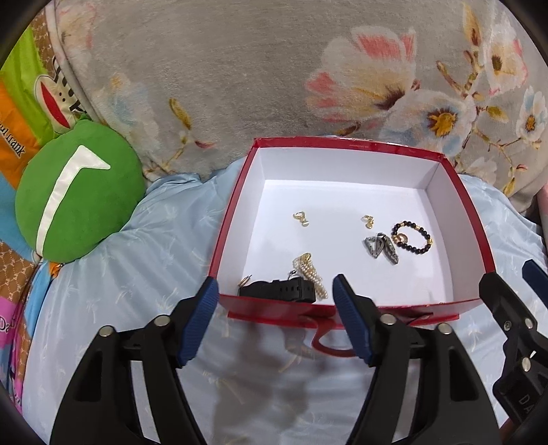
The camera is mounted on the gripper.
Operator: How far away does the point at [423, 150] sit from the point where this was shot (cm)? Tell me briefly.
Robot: The depth of the point at [423, 150] is 26.4 centimetres.
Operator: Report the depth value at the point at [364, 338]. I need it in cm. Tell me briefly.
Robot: The range from the camera to the point at [364, 338] is 6.7 centimetres.
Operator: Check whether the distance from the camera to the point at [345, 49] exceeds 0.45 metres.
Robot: No.
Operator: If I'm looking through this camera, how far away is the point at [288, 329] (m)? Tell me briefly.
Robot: The point at [288, 329] has a depth from the camera of 0.222 metres.
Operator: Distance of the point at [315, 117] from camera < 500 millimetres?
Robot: Yes.
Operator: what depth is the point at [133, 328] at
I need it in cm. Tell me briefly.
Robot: The distance from the camera to the point at [133, 328] is 21.6 centimetres.
